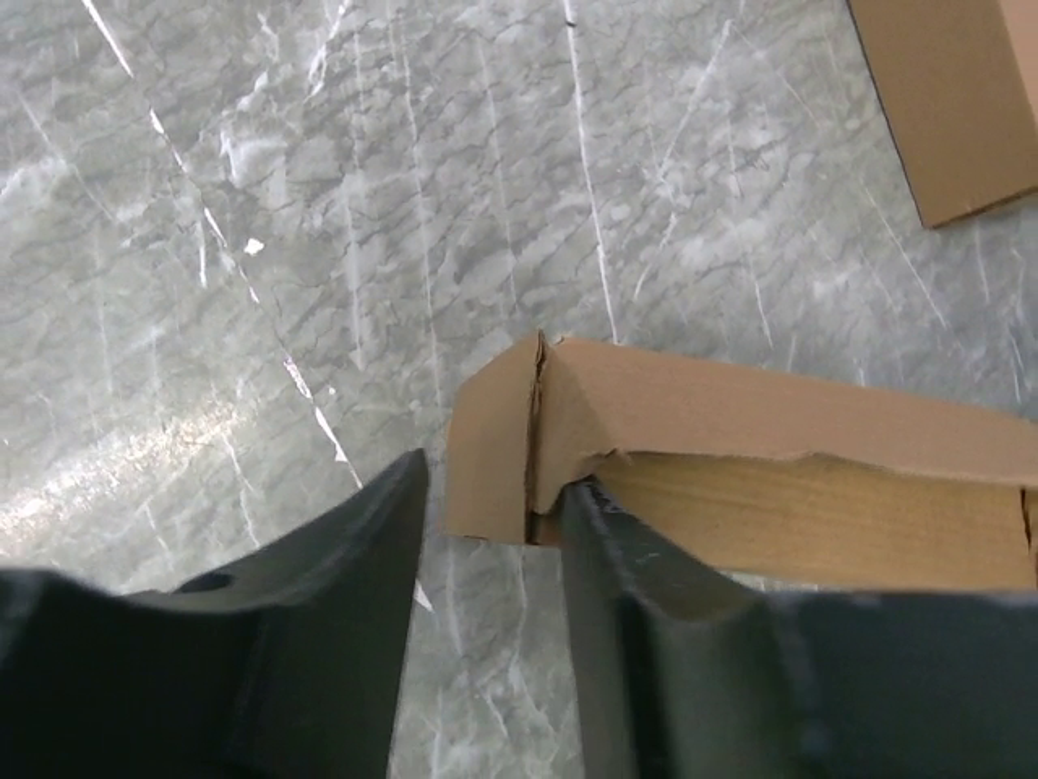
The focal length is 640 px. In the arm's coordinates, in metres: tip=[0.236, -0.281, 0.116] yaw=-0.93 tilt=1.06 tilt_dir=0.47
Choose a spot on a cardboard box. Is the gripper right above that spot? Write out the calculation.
Cardboard box: at (772, 474)
Going straight down, the gripper lands at: (427, 476)
Gap right in the picture ≈ 0.081 m
Gap up in the picture ≈ 0.000 m
Picture right, in the arm's axes = (cos(yaw), sin(yaw)) = (cos(-0.93), sin(-0.93)) = (0.598, -0.802)
Picture up, in the arm's axes = (-sin(yaw), cos(yaw)) = (0.802, 0.598)
Move = gap right · picture right + gap up · picture up = 0.081 · (0.598, -0.802) + 0.000 · (0.802, 0.598) = (0.048, -0.065) m
New position = tip + move = (0.236, -0.281) + (0.048, -0.065) = (0.284, -0.346) m
Distance to move = √(0.048² + (-0.065)²) = 0.081 m
Lined up (within 0.02 m)? 0.081 ≥ 0.02, so no
